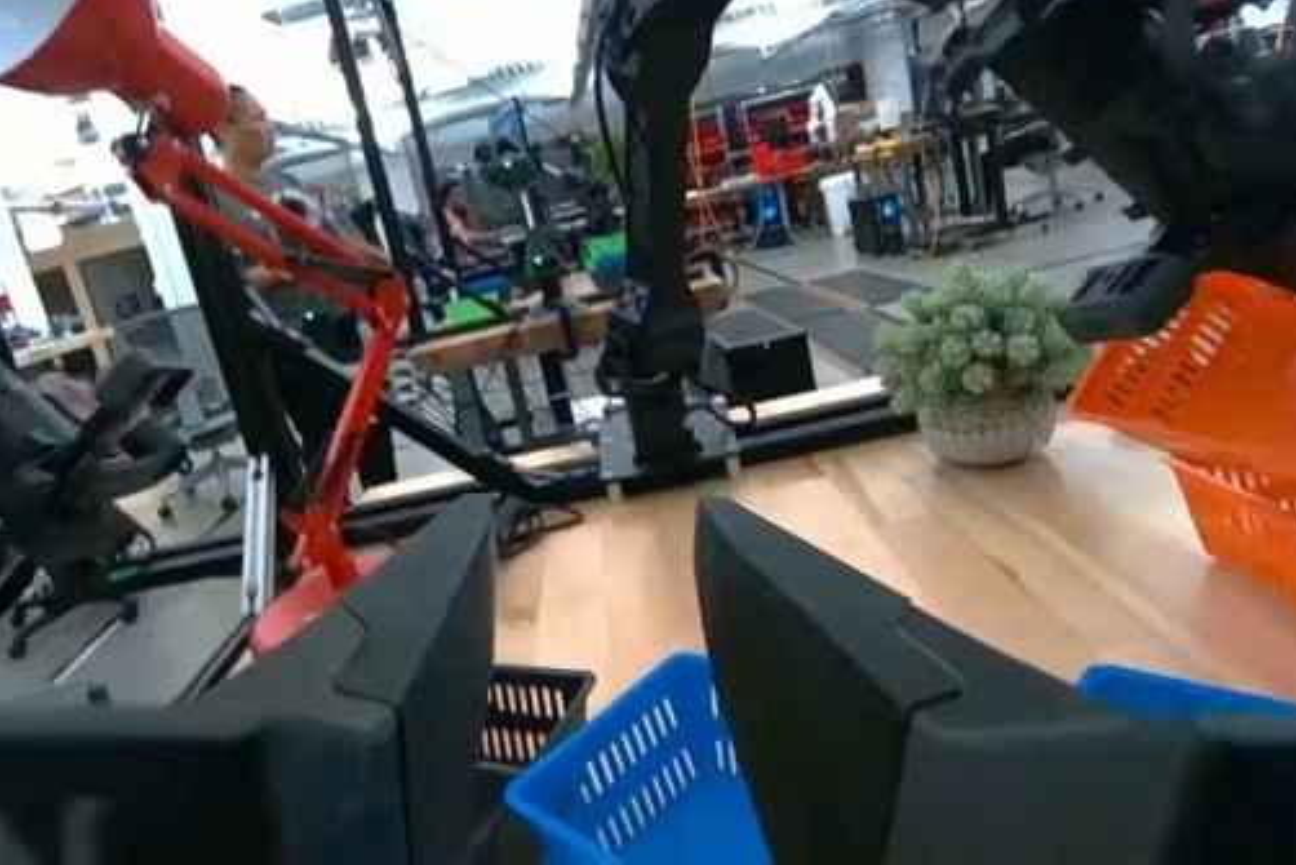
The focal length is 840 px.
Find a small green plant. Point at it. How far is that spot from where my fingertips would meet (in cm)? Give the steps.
Where the fingertips would meet: at (605, 543), depth ≈ 10.9 cm
Small green plant: at (984, 349), depth ≈ 58.3 cm
Forward = object depth − fingertip depth = 58.3 − 10.9 = 47.4 cm
Right of the fingertips ≈ 31.1 cm
Down from the fingertips ≈ -5.4 cm
Straight-line distance = √(forward² + right² + down²) = √(47.4² + 31.1² + (-5.4)²) = 56.9 cm
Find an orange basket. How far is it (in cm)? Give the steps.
Position in the image: (1227, 388)
Opposite edges: (1209, 458), (1246, 278)
Size in pixels = √((1246 − 1209)² + (458 − 278)²) = 184 px
Actual size ≈ 8.8 cm
Distance = focal length × actual size ÷ size in pixels = 840 × 8.8 ÷ 184 = 40.2 cm
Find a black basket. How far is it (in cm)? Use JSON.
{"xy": [538, 695], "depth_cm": 41.2}
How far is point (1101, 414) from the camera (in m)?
0.43
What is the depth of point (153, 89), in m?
0.52
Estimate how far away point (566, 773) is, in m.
0.34
